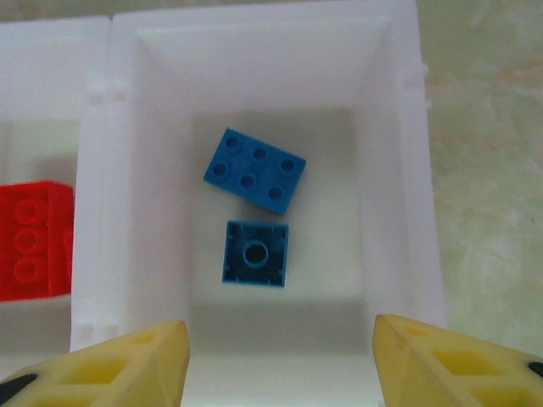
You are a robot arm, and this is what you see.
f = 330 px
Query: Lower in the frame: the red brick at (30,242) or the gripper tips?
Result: the gripper tips
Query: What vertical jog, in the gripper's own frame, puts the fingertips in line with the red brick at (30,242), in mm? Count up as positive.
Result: -22
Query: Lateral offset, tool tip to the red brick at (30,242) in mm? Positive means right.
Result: -136
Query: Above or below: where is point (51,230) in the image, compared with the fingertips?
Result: above
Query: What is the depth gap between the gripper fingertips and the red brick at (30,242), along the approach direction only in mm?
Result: 85
